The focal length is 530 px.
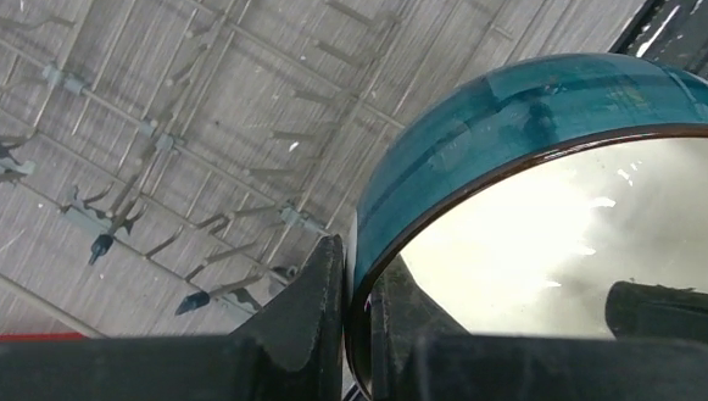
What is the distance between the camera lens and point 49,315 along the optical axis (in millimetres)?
441

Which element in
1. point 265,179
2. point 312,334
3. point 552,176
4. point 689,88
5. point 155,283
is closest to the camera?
point 312,334

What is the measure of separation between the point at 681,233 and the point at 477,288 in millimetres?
61

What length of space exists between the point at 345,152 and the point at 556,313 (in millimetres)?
240

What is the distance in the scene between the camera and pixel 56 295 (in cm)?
43.6

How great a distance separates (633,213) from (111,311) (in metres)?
0.41

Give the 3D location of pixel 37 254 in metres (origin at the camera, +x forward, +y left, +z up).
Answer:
(0.429, 0.256, -0.043)

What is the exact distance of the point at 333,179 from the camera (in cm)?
39.3

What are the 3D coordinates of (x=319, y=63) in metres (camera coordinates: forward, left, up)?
(0.375, 0.024, 0.098)

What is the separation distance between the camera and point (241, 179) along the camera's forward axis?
1.311 ft

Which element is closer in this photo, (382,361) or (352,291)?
(382,361)

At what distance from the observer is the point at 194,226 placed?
41.0 centimetres

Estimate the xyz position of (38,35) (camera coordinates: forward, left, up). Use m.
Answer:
(0.388, 0.234, 0.122)

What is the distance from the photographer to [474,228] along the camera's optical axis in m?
0.16

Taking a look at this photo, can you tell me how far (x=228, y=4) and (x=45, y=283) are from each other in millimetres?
271

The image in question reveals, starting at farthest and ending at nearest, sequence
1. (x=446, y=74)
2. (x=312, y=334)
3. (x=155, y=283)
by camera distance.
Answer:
(x=155, y=283) → (x=446, y=74) → (x=312, y=334)

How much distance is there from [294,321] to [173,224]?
1.155 ft

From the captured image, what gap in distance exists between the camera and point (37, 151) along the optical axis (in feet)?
1.34

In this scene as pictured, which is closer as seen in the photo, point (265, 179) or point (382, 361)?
point (382, 361)

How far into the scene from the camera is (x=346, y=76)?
375 mm

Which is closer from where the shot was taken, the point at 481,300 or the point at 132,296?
the point at 481,300

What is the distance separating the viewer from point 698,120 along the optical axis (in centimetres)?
9.5

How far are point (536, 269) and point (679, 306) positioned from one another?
0.04 metres
